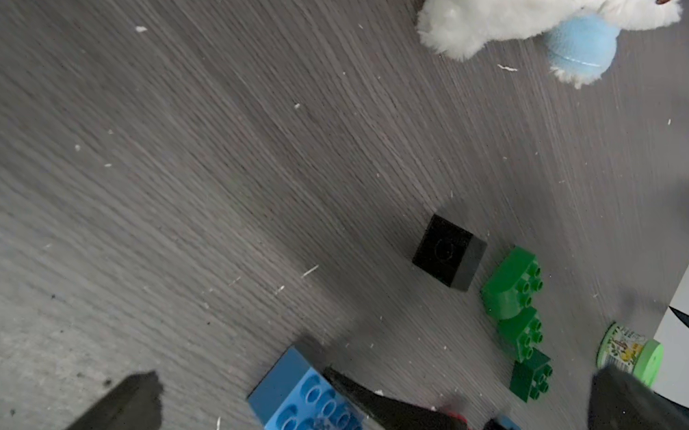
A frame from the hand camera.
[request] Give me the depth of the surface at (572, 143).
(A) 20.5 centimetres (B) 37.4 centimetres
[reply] (B)
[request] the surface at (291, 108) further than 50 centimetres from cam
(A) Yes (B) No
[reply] (B)
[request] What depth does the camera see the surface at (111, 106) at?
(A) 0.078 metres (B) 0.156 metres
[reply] (B)
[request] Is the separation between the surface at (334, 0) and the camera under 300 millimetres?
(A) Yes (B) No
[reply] (A)
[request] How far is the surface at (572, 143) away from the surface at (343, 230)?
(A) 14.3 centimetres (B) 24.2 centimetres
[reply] (B)
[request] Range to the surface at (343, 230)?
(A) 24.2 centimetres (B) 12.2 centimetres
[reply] (A)
